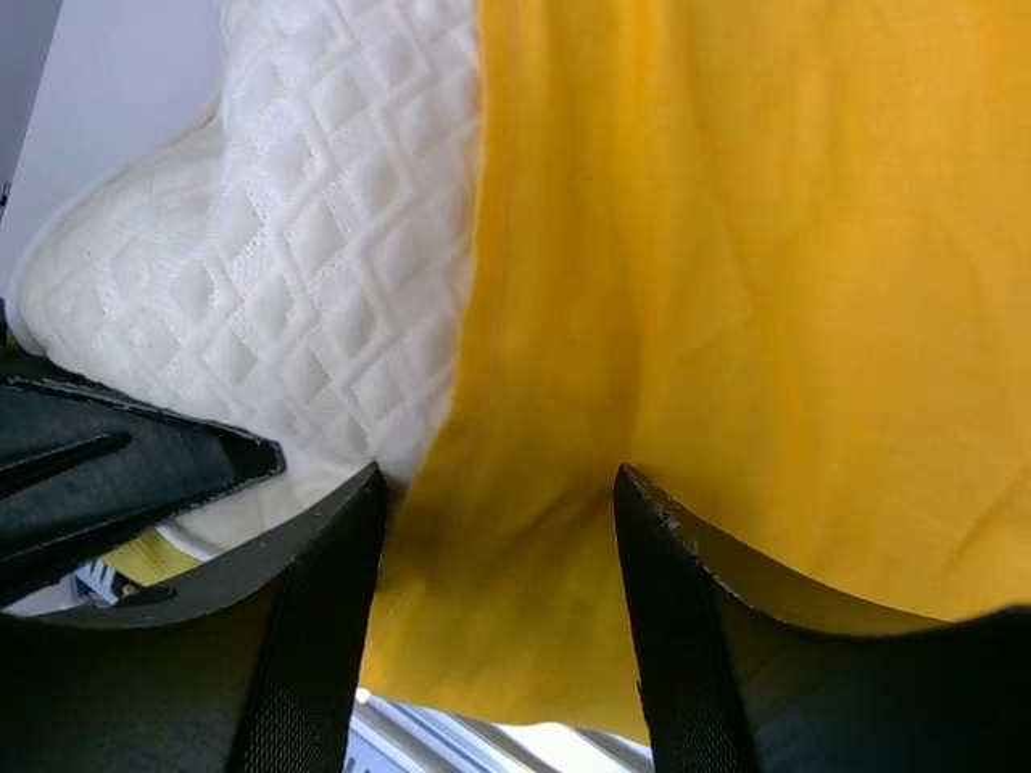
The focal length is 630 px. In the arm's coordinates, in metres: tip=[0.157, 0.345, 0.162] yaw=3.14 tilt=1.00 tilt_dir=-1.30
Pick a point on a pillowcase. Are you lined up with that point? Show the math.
Pillowcase: pixel (757, 290)
Spot straight below the gripper: (498, 472)
Gap right in the image ≈ 0.058 m
Gap up in the image ≈ 0.045 m
Image right, in the arm's axes = (cos(yaw), sin(yaw)) = (cos(3.14), sin(3.14)) = (-1.000, 0.002)
Image up, in the arm's axes = (-sin(yaw), cos(yaw)) = (-0.002, -1.000)
Move = gap right × image right + gap up × image up = 0.058 × (-1.000, 0.002) + 0.045 × (-0.002, -1.000) = (-0.058, -0.045) m
Goal = tip + move = (0.157, 0.345) + (-0.058, -0.045) = (0.099, 0.300) m
Length of the move = √((-0.058)² + (-0.045)²) = 0.073 m
Lined up (within 0.02 m)? 0.073 ≥ 0.02, so no
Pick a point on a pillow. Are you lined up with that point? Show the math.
Pillow: pixel (308, 274)
Spot straight below the gripper: (498, 472)
Gap right in the image ≈ -0.026 m
Gap up in the image ≈ 0.041 m
Image right, in the arm's axes = (cos(yaw), sin(yaw)) = (cos(3.14), sin(3.14)) = (-1.000, 0.002)
Image up, in the arm's axes = (-sin(yaw), cos(yaw)) = (-0.002, -1.000)
Move = gap right × image right + gap up × image up = -0.026 × (-1.000, 0.002) + 0.041 × (-0.002, -1.000) = (0.026, -0.041) m
Goal = tip + move = (0.157, 0.345) + (0.026, -0.041) = (0.183, 0.304) m
Length of the move = √(0.026² + (-0.041)²) = 0.049 m
Lined up (within 0.02 m)? 0.049 ≥ 0.02, so no
